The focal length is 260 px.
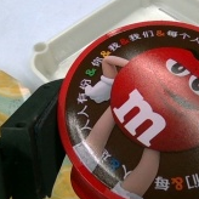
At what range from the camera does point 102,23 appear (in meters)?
0.328

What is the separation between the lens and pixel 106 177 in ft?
0.248

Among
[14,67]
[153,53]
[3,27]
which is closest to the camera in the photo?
[153,53]

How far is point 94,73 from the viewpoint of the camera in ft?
0.303

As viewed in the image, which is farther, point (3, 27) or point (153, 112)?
point (3, 27)

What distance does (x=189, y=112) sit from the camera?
0.081 metres

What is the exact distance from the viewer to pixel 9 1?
15.92 inches

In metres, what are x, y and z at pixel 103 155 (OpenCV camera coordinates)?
(0.002, 0.017, 0.079)

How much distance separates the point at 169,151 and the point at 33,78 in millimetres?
264

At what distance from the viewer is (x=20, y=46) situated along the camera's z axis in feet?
1.149

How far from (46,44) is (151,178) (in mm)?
243

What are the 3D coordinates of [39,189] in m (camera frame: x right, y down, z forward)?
(-0.017, 0.025, 0.078)

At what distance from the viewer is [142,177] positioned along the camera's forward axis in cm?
7.4

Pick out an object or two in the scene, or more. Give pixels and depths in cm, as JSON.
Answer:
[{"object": "round red tin", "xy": [165, 120], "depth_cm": 8.1}]

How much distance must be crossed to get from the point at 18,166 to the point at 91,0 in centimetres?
34.7

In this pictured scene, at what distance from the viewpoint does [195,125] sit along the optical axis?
0.260ft

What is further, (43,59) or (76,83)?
(43,59)
